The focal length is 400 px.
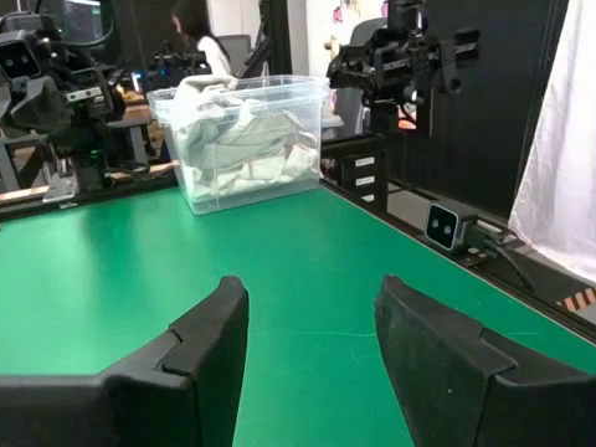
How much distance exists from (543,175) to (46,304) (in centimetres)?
158.4

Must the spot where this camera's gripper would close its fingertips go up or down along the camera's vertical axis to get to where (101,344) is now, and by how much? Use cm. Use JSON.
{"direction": "down", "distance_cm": 8.7}

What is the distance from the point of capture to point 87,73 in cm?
50.8

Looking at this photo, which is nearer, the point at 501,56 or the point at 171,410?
the point at 171,410

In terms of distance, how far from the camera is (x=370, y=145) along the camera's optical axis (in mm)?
867

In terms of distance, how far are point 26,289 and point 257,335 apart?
289 mm

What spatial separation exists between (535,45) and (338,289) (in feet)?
5.106

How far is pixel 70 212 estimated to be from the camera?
639 millimetres

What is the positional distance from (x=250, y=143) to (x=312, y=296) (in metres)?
0.290

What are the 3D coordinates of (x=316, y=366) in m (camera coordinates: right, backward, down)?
(0.013, -0.300, 0.107)

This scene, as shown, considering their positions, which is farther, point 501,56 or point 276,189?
point 501,56

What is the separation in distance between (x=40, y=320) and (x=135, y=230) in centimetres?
20.2

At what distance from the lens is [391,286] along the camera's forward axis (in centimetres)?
9.8

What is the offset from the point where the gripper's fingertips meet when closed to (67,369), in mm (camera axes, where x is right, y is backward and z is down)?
(-194, -208, 101)

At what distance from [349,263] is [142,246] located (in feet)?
0.888

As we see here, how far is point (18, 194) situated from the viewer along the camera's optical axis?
719 millimetres

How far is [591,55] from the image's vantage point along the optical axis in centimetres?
124.2

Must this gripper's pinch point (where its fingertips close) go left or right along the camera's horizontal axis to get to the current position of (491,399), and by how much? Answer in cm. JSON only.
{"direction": "right", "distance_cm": 2.5}

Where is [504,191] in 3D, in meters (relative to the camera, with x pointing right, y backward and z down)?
(0.902, -1.817, -0.138)

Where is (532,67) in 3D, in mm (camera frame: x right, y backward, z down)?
(864, -1541, -578)

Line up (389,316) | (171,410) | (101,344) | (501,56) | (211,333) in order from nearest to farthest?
1. (171,410)
2. (211,333)
3. (389,316)
4. (101,344)
5. (501,56)

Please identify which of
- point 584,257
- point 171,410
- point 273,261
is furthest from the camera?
point 584,257

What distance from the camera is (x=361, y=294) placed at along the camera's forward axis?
0.380 meters

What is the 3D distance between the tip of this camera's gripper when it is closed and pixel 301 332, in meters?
0.241

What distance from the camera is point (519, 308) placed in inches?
13.69

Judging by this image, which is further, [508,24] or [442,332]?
[508,24]

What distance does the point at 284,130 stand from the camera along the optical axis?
23.90 inches
